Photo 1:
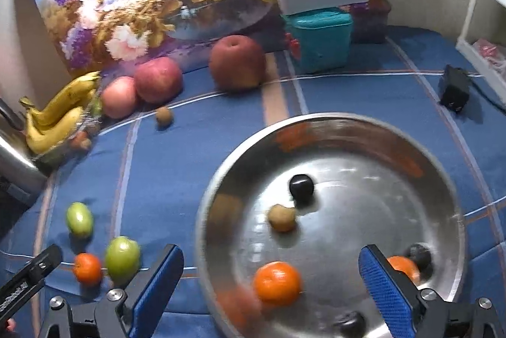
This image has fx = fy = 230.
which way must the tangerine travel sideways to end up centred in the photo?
Right

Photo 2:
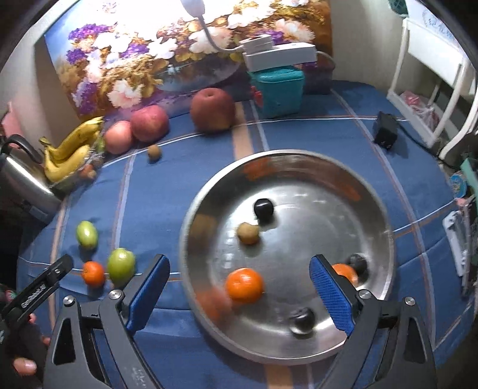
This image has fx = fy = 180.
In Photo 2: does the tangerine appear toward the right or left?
Left

